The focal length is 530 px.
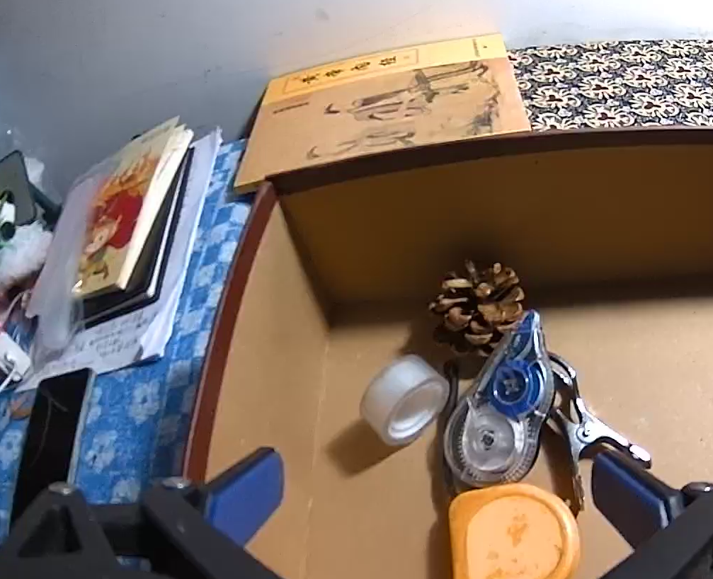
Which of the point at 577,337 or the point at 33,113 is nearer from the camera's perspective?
the point at 577,337

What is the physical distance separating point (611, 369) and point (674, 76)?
0.33 m

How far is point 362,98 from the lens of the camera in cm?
46.9

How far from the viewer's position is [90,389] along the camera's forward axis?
0.38 metres

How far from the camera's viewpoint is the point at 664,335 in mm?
255

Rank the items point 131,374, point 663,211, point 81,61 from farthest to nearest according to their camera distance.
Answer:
point 81,61 → point 131,374 → point 663,211

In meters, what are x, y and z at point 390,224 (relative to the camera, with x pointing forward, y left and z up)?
(0.272, -0.017, 0.034)

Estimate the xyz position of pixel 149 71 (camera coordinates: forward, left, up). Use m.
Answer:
(0.535, 0.244, 0.248)

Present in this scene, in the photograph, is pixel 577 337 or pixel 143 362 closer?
pixel 577 337

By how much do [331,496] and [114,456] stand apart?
7.07 inches

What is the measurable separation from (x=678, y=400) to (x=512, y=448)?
0.317 feet

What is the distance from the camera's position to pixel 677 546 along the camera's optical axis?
0.207 ft

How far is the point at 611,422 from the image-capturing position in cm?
23.7

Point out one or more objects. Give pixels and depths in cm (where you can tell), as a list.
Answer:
- yellow illustrated book (388, 105): 45.0 cm
- pine cone (478, 304): 26.7 cm
- open cardboard box (568, 169): 23.1 cm
- metal clip (597, 431): 22.3 cm
- orange lidded container (512, 544): 19.7 cm
- blue-and-clear correction tape dispenser (501, 406)

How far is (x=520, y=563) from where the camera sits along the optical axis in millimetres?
191

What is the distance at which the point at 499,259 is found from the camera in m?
0.28

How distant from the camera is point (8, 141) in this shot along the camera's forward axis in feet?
1.83

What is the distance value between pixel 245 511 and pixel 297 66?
1.679 feet
